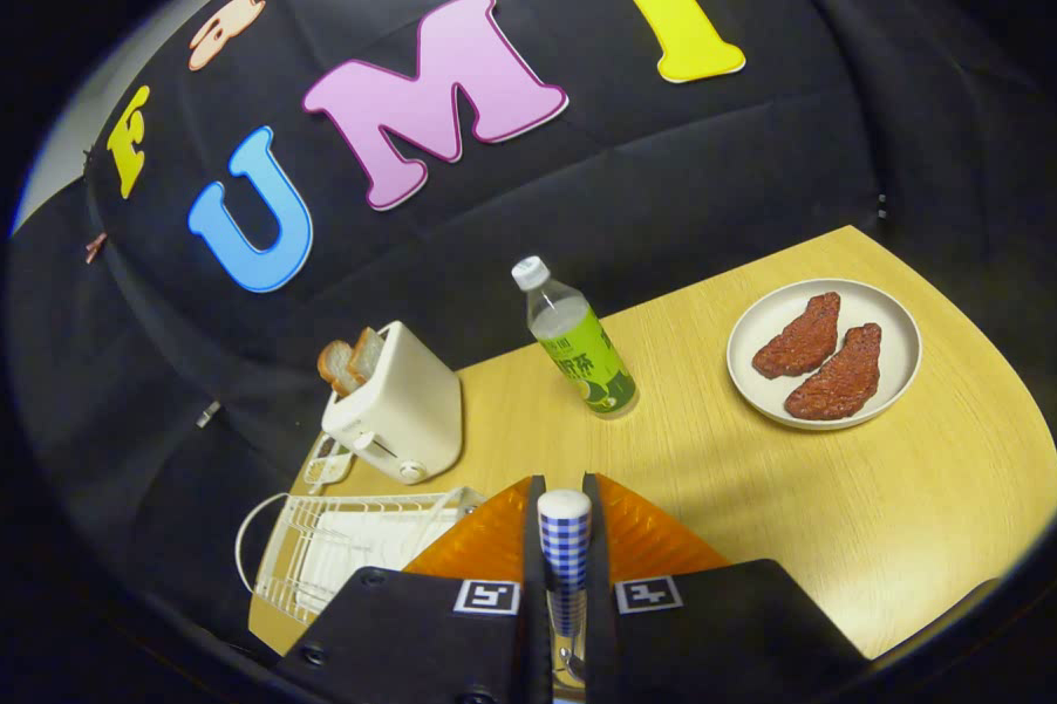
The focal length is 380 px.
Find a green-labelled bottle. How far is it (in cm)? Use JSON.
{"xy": [575, 339], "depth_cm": 32.4}
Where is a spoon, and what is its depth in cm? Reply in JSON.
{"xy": [565, 549], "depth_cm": 8.1}
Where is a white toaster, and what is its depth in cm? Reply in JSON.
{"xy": [394, 409], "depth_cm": 37.3}
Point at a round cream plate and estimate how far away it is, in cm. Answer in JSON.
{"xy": [824, 353], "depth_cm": 30.5}
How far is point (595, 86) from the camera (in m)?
0.431
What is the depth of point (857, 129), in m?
0.465
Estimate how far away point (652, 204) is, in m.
0.537
